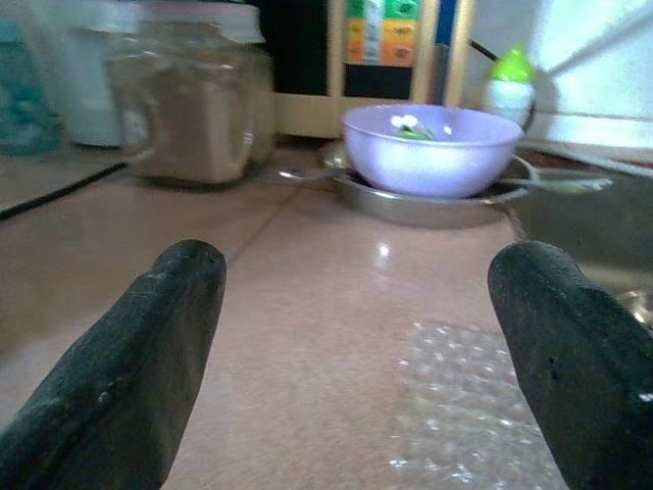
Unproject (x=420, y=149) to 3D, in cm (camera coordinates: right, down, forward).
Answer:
(6.4, -6.8, 28.1)

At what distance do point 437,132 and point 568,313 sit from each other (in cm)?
34.3

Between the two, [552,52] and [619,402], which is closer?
[619,402]

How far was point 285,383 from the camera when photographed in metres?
0.18

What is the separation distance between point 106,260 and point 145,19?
0.581 feet

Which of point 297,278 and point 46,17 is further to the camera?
point 46,17

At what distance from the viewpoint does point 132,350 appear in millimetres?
62

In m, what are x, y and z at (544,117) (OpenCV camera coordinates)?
(0.285, -0.172, 0.534)

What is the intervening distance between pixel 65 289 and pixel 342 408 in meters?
0.18

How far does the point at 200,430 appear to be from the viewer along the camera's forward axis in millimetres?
164

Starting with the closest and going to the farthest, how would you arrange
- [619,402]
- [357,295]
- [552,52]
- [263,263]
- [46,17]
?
[619,402] → [357,295] → [263,263] → [46,17] → [552,52]

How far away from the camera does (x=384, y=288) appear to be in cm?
24.1

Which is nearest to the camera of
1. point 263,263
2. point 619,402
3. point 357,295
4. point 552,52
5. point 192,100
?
point 619,402

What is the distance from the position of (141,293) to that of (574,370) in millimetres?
76

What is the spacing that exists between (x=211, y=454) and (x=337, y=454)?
47mm

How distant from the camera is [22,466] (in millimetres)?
48

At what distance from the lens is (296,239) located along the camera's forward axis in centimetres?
29.1

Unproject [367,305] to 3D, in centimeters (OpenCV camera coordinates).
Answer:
(2.3, 3.1, 22.7)

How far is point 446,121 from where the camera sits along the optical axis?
386mm

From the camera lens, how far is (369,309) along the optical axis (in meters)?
0.22

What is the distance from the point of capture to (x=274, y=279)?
250mm

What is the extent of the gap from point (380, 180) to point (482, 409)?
189mm

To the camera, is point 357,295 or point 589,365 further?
point 357,295
